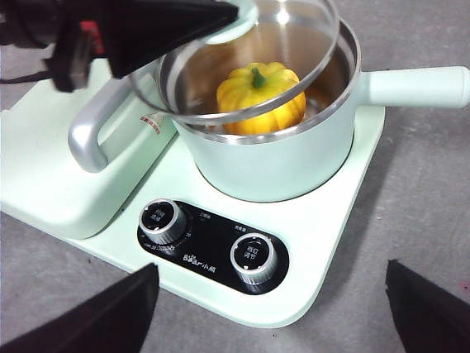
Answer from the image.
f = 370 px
how far ahead of the gripper tips is the lid near (277, 33) along its axis
A) 442 mm
B) 794 mm
C) 137 mm
D) 246 mm
D)

Sideways adjustment for the steamer near (281, 161)?
7 mm right

Quick one: lateral offset from the jaws to the lid near (277, 33)?
5 mm right

How far does the hand need to go straight ahead to be even with the steamer near (281, 161)?
A) 153 mm
B) 46 mm
C) 25 mm
D) 84 mm
A)

In this wrist-cam shot, should you move up or down to point straight at the lid near (277, 33)?
A) up
B) down
A)

